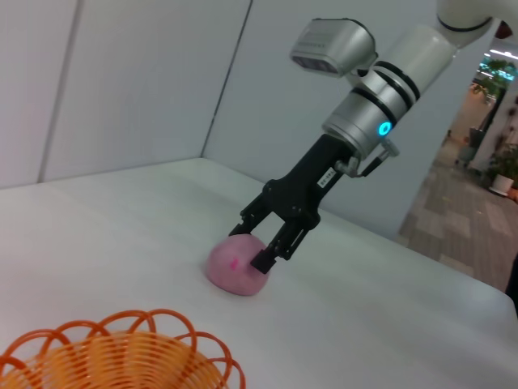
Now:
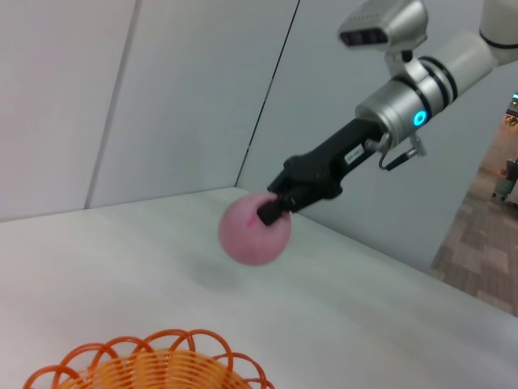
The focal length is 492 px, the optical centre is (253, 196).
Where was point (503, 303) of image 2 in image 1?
[464, 266]
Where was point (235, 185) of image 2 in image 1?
[202, 156]
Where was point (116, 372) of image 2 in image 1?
[68, 359]
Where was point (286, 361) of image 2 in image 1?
[253, 336]
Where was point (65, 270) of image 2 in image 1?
[16, 249]
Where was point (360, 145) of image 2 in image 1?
moved
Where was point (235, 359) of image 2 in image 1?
[198, 338]
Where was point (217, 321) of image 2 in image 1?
[181, 298]
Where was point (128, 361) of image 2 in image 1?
[82, 347]
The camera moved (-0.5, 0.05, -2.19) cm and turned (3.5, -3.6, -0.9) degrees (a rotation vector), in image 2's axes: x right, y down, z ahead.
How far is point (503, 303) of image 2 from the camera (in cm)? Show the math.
Same point in image 1: (464, 266)
Lens distortion: small
Without the rotation = (464, 266) rotated by (-3.5, 3.6, 0.9) degrees = (503, 303)
Shift in x = 503 - 503 = 0 px, too small to triangulate
Depth ≈ 272.7 cm
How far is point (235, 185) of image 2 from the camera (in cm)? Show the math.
Same point in image 1: (202, 156)
Lens distortion: small
Without the rotation = (202, 156) rotated by (-3.5, 3.6, 0.9) degrees = (234, 186)
Shift in x = 234 - 235 = -1 px, too small to triangulate
Depth ≈ 95.5 cm
